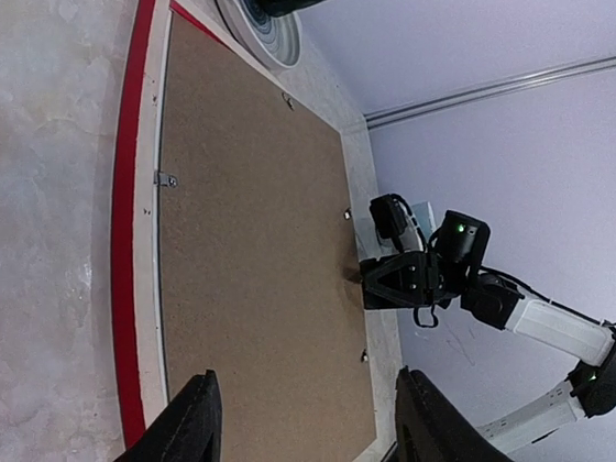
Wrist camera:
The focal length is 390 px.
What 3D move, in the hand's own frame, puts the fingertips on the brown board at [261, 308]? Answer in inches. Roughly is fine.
left 1, down 5, forward 7
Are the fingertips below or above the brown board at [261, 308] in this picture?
Below
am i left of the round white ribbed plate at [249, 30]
No
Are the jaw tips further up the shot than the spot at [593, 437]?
Yes
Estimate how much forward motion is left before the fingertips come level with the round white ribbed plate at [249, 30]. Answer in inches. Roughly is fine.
14
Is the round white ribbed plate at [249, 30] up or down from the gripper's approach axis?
up
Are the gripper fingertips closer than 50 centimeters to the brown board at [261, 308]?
Yes
